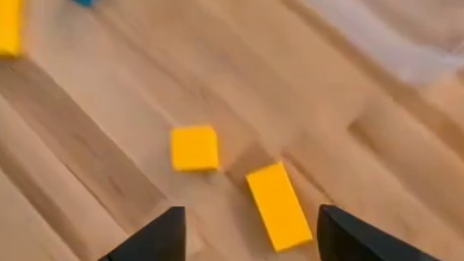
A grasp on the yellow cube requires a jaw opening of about 4 cm.
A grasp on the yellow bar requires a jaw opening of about 3 cm.
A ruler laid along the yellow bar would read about 6 cm.
